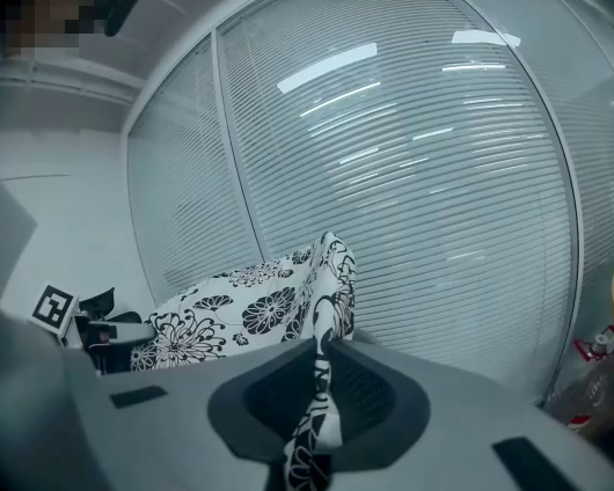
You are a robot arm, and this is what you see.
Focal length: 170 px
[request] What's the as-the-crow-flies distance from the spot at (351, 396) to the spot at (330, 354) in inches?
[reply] 1.0 in
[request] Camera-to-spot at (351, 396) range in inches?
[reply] 2.7 in
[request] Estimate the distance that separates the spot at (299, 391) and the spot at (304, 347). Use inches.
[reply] 0.9 in
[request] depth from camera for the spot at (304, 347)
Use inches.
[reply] 3.4 in
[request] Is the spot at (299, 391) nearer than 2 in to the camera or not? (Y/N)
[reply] N
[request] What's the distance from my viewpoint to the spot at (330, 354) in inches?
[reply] 3.6 in
